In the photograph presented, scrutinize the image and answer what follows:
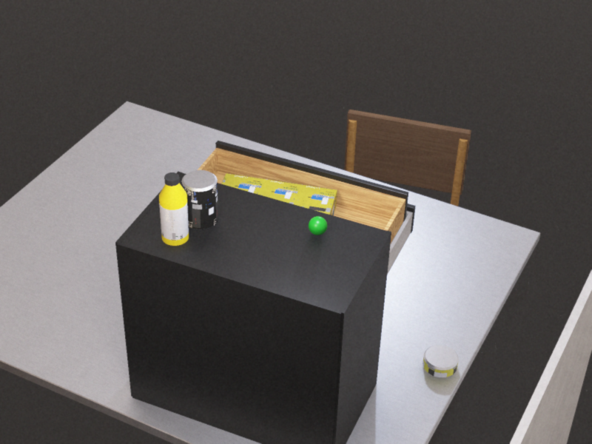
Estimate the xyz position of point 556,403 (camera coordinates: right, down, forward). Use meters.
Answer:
(0.658, 0.458, 2.806)

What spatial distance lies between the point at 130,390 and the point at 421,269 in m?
0.868

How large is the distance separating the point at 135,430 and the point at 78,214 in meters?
0.950

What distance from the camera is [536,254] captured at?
453.4 cm

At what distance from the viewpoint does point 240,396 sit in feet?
8.059

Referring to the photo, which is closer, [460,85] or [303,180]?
[303,180]

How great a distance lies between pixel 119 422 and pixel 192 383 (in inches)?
54.36

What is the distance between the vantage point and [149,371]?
253.6 centimetres

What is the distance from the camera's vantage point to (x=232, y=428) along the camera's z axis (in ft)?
8.321

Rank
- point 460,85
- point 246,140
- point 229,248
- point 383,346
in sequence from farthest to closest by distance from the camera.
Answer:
1. point 460,85
2. point 246,140
3. point 383,346
4. point 229,248

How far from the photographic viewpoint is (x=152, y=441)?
373.0cm

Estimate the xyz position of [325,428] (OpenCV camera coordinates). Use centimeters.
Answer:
(6.5, 44.5, 240.0)

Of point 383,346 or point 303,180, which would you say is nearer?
point 303,180

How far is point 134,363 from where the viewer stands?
8.346ft

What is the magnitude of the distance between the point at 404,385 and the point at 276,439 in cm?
36.6

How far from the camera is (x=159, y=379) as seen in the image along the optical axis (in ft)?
8.332

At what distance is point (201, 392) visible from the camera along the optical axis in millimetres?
2505
